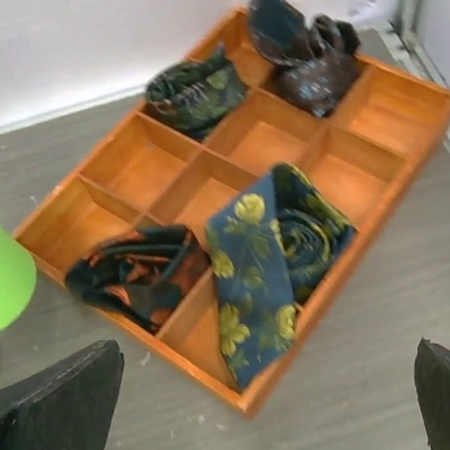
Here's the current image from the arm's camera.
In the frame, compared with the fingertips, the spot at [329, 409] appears lower.
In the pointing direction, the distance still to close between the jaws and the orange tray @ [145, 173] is 33.7cm.
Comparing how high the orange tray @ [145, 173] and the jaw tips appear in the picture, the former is higher.
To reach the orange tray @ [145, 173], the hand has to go left.
